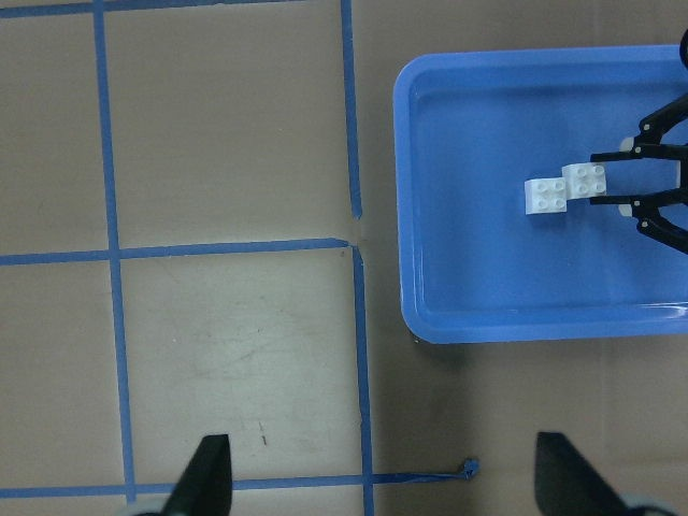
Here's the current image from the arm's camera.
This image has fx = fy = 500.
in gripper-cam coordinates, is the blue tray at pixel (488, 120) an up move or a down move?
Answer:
Up
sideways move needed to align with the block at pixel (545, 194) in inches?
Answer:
Right by 6.8 in
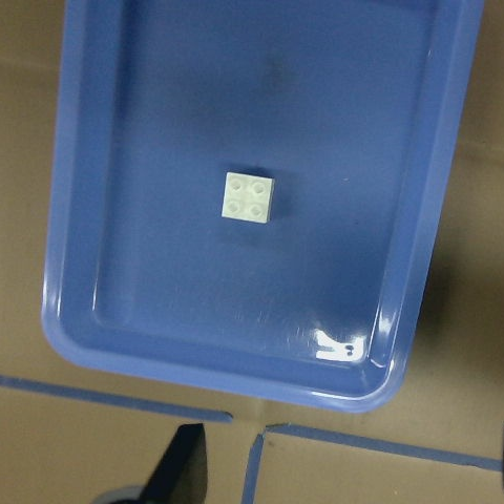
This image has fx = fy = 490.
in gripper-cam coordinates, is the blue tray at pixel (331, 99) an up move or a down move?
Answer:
Up
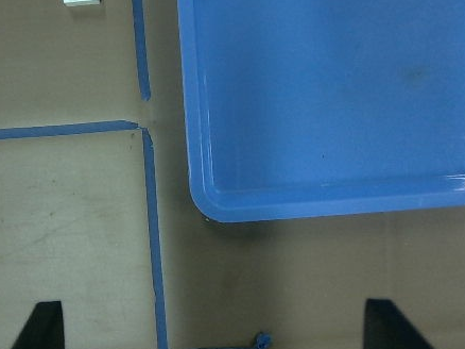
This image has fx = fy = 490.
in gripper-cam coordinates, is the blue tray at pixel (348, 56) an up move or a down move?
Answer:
Up
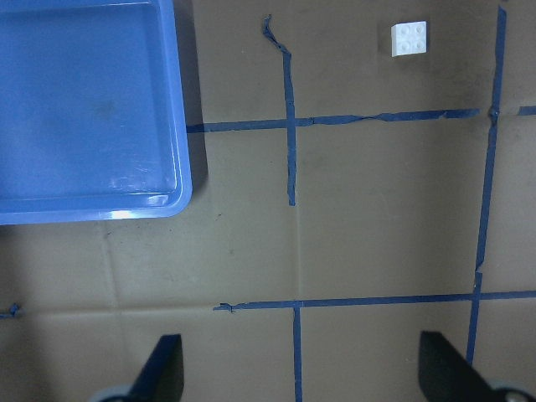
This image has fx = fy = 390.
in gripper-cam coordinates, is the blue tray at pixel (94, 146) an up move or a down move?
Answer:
Up
